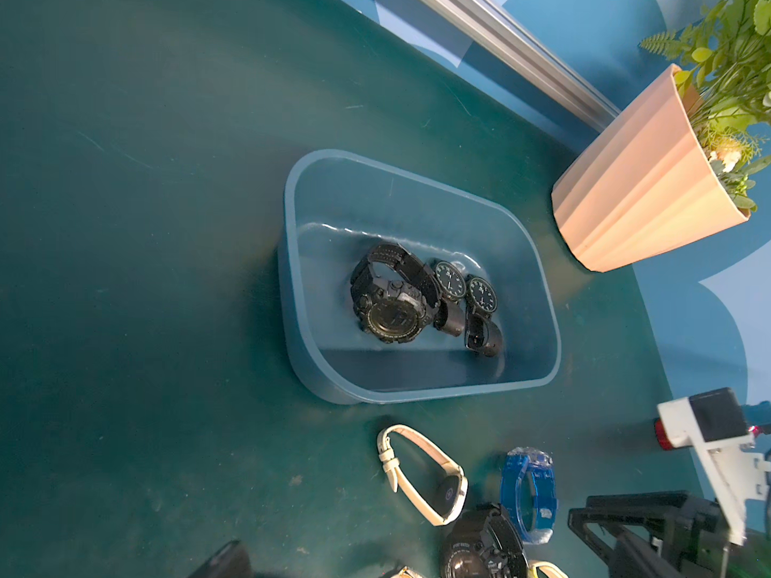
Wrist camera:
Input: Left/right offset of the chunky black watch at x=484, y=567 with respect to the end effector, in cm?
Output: Right 3.6cm.
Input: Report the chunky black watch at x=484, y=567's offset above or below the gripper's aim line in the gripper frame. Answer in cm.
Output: Down 15.6cm.
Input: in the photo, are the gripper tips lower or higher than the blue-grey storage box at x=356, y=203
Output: Lower.
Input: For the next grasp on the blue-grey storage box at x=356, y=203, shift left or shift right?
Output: Left.
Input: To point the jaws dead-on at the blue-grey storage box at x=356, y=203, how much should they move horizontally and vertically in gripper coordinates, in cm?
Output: Left 5.9cm, up 4.3cm.
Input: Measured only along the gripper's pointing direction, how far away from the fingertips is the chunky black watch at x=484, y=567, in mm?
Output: 86mm.
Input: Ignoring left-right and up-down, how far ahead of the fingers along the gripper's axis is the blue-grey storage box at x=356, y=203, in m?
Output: 0.231m.
